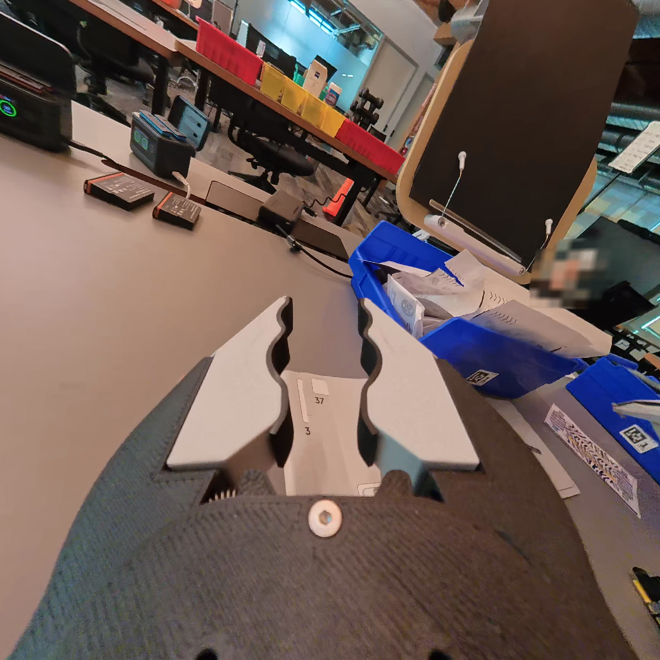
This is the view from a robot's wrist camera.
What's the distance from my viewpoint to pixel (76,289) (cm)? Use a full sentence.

The camera sees pixel (76,289) at a depth of 20.2 cm.

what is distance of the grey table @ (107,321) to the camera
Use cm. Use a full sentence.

The grey table @ (107,321) lies at roughly 19.7 cm from the camera.

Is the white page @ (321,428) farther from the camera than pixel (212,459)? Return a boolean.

true

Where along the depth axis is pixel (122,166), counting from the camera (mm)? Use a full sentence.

In this image, the depth of pixel (122,166) is roughly 357 mm.

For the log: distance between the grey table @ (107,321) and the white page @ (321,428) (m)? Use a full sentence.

The distance of the grey table @ (107,321) from the white page @ (321,428) is about 0.174 m.

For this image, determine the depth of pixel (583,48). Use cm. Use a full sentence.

From the viewpoint of this photo, pixel (583,48) is 41.3 cm away.

